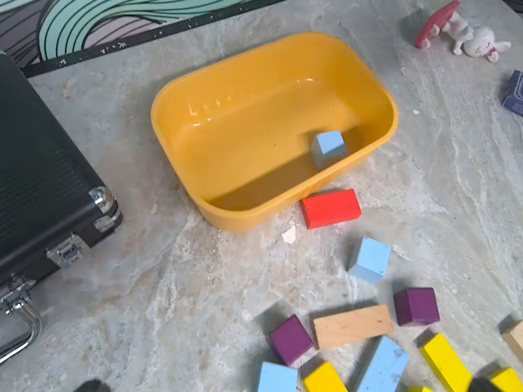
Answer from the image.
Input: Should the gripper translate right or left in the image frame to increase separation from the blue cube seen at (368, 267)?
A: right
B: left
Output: B
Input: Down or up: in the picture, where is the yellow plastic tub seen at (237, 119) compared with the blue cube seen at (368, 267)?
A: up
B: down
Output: A
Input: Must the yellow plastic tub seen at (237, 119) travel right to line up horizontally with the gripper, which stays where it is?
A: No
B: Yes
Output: B
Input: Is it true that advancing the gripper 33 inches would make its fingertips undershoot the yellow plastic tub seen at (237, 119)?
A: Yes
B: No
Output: B
